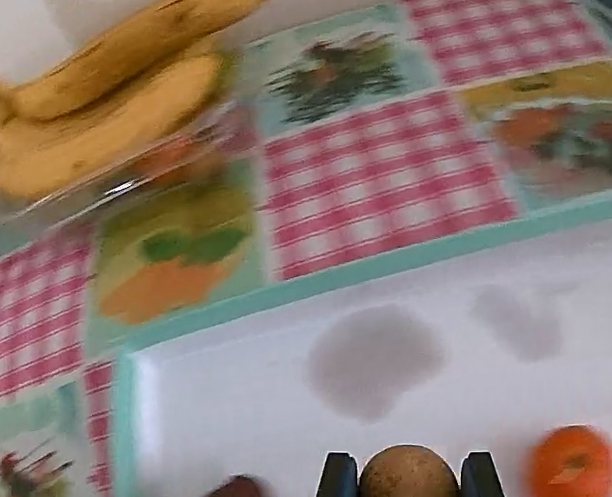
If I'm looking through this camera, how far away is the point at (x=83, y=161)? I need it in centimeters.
About 29.0 cm from the camera.
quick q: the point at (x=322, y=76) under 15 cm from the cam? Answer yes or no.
no
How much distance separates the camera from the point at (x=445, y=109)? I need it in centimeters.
31.2 cm, roughly.
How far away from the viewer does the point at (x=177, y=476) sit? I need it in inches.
Depth: 8.9 in.
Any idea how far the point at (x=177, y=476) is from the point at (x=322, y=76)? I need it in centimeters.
27.2 cm
